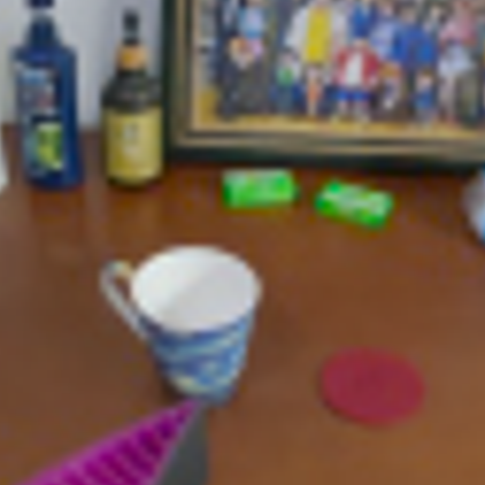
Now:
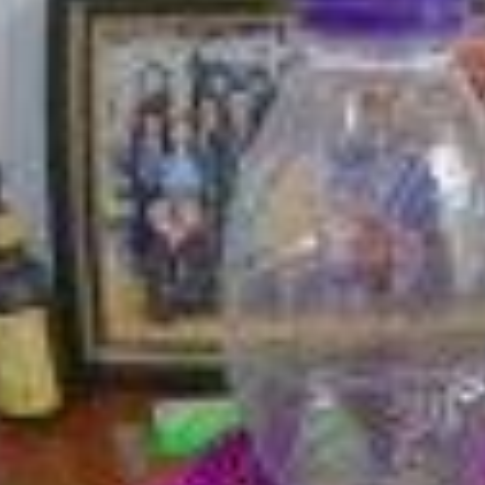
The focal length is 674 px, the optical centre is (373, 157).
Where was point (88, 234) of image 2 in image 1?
[185, 59]
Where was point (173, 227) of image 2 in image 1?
[242, 56]
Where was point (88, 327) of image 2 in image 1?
[178, 122]
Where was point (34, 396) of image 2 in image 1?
[145, 167]
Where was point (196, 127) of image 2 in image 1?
out of view
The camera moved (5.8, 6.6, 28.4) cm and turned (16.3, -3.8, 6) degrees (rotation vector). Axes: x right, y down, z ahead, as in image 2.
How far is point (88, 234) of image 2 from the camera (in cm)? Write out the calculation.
Same point in image 1: (185, 59)
Lens distortion: too large to triangulate
Estimated depth ~ 51.2 cm
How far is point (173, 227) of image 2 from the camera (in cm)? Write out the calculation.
Same point in image 1: (242, 56)
Lens distortion: too large to triangulate
Estimated depth ~ 53.0 cm
